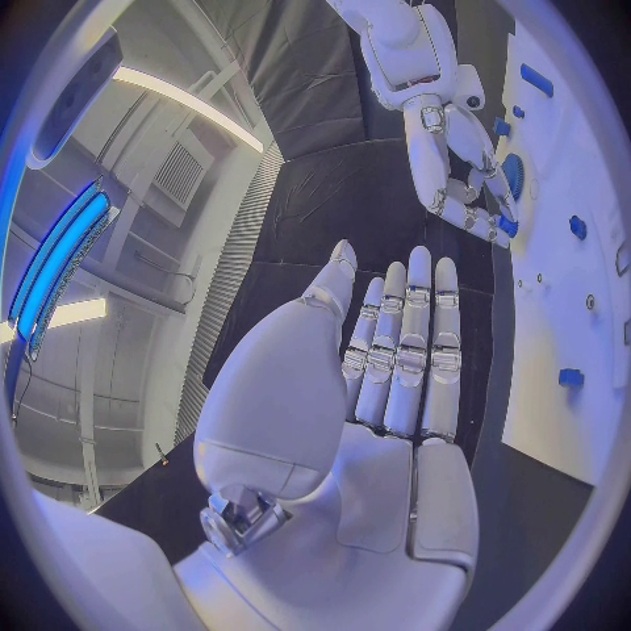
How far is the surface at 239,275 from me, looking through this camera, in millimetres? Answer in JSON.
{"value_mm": 1235}
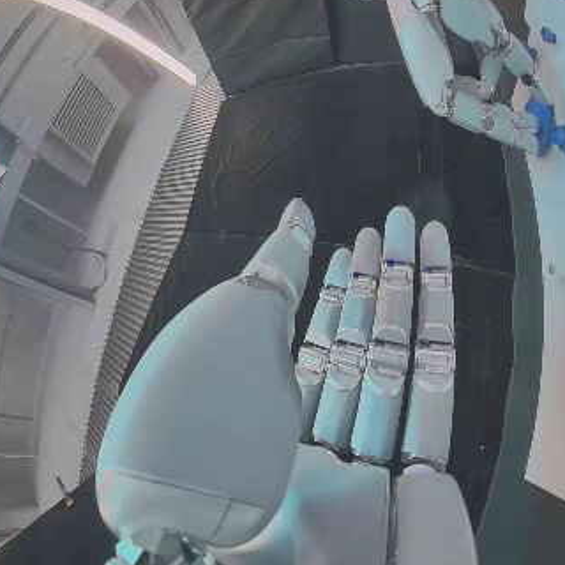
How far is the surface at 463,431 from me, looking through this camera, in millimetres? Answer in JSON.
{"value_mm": 480}
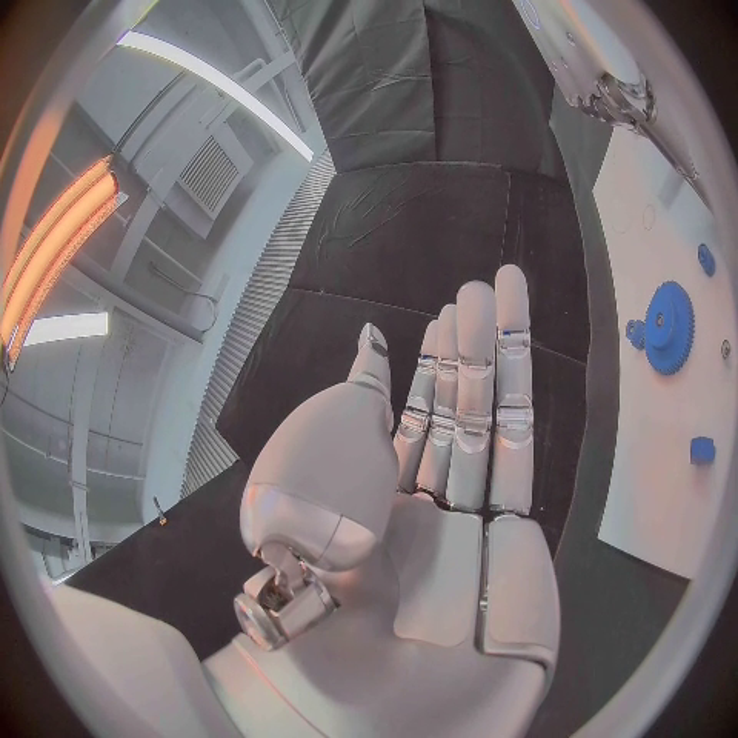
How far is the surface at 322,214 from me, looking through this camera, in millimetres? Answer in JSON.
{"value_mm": 1216}
